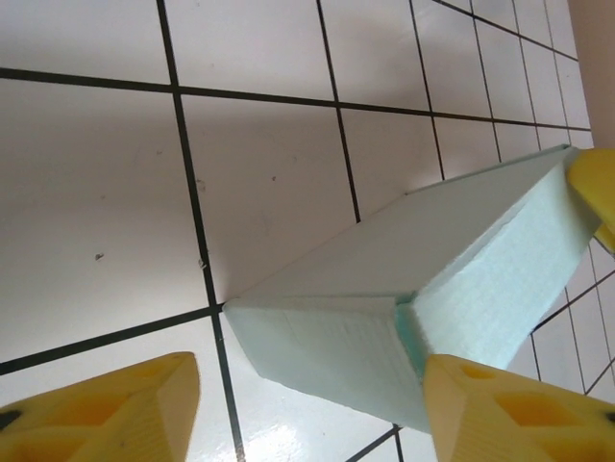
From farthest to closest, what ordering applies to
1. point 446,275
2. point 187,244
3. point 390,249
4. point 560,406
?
1. point 187,244
2. point 390,249
3. point 446,275
4. point 560,406

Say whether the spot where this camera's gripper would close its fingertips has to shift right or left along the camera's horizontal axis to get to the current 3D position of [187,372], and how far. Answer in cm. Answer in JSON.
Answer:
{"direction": "left", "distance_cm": 2.8}

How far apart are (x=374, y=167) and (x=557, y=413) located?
0.630 ft

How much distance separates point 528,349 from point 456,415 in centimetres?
32.6

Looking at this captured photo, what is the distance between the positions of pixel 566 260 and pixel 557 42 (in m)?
0.483

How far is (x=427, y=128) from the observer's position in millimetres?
286

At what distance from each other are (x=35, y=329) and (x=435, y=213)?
0.164 metres

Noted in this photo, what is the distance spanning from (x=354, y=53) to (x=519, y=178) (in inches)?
5.43

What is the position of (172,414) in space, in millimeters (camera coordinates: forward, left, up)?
(78, 28, -37)

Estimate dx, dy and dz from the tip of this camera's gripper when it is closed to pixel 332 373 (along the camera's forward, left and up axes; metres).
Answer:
(0.038, -0.008, -0.015)

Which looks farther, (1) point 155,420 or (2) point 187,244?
(2) point 187,244

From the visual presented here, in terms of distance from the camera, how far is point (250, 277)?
18.2 centimetres

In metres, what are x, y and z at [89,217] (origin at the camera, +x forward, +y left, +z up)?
(0.144, 0.082, 0.006)

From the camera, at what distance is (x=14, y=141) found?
0.132 m

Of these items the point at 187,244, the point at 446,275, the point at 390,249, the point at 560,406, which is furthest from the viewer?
the point at 187,244

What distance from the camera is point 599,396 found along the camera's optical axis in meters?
0.436

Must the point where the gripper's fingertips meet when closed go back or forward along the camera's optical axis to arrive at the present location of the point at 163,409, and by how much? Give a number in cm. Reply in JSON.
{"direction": "back", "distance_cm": 2.0}

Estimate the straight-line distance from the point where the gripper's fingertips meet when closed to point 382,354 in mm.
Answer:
23

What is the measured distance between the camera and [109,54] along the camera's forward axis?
0.154 meters

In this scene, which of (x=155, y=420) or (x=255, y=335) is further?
(x=255, y=335)

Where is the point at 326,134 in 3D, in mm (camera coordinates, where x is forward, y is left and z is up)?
(223, -12, 58)

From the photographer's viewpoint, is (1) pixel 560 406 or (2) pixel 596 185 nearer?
(1) pixel 560 406

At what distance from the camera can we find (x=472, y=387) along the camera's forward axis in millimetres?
73

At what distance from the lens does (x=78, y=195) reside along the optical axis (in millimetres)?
142

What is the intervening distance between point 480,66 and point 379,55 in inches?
5.81

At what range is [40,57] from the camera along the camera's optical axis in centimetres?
14.0

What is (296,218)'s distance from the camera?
0.203 metres
